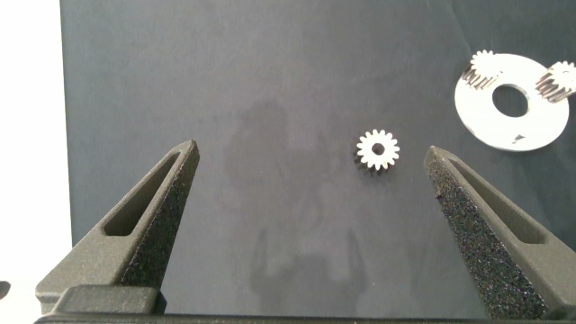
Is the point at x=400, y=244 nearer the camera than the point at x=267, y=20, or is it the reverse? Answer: point at x=400, y=244
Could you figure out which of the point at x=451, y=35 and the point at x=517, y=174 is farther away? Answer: point at x=451, y=35
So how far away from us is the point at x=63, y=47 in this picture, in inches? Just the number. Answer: 17.4
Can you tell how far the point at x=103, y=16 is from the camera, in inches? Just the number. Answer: 17.9
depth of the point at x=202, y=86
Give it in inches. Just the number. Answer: 16.3
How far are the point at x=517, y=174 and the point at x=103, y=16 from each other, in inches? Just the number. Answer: 24.9
